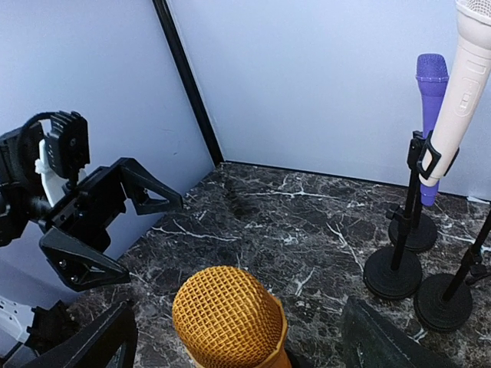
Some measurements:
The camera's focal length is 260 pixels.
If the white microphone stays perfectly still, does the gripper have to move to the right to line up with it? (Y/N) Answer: Y
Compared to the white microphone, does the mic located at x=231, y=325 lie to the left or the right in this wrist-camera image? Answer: left
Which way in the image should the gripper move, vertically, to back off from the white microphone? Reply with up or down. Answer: down
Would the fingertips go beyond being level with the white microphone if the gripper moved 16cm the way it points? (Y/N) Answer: Y
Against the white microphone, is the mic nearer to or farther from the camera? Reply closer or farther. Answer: closer
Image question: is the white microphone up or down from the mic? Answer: up
